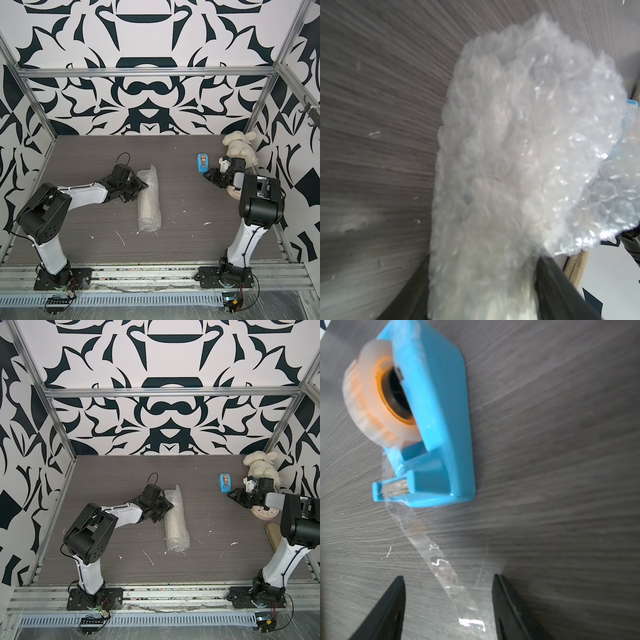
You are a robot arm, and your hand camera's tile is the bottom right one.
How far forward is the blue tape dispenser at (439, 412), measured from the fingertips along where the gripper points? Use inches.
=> 1.4 in in the pointing direction.
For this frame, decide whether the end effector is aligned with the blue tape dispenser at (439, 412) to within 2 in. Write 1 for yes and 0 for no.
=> 0
